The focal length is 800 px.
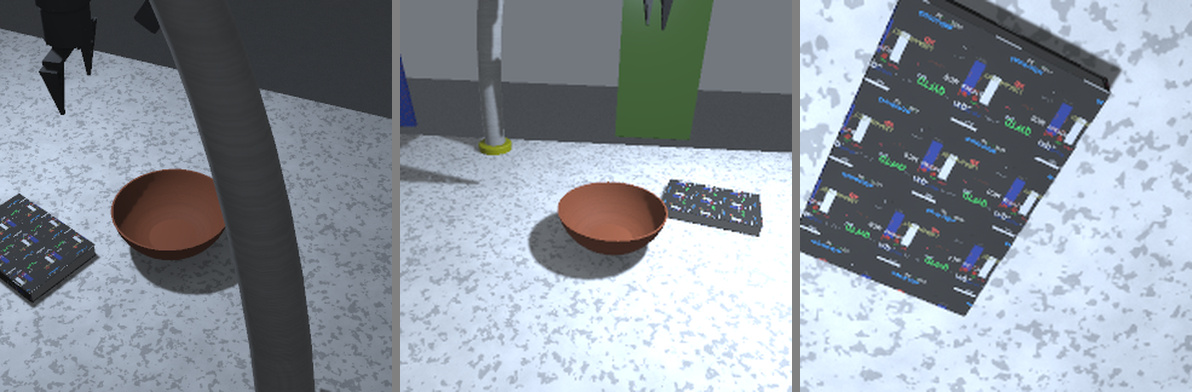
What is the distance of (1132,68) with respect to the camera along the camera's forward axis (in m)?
0.490

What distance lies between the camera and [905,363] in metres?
0.618

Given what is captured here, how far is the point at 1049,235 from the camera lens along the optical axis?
554mm

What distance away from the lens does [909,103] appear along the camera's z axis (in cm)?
47.7

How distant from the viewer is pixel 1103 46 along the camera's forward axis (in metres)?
0.483
